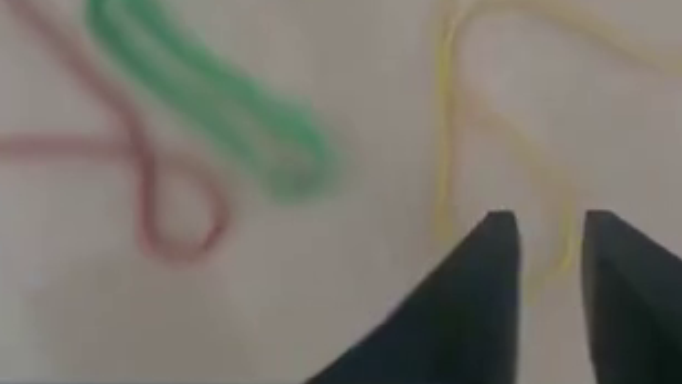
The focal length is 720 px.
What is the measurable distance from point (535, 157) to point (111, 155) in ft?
0.361

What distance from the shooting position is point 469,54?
0.188m

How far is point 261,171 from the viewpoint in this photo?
0.194m

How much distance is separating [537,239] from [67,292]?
0.121 metres

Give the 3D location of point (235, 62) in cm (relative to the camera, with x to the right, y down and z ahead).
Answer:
(-2.7, -3.4, 19.4)

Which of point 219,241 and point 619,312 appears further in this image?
point 219,241

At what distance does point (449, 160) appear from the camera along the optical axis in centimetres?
18.8

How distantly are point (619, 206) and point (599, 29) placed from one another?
48mm

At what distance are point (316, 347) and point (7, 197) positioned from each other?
0.287 feet

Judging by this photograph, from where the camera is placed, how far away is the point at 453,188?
189mm

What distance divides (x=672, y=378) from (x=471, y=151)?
123 mm

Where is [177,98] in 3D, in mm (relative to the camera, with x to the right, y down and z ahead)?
(-41, -25, 196)

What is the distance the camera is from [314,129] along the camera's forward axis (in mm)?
192

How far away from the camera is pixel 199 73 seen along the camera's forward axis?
195 mm

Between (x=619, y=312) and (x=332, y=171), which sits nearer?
(x=619, y=312)

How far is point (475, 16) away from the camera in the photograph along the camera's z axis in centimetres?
18.8

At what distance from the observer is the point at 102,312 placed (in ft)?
0.650

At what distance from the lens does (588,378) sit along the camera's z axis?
0.185 metres

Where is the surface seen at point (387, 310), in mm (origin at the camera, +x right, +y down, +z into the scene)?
(13, 30, 191)

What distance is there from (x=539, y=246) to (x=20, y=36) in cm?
14.6
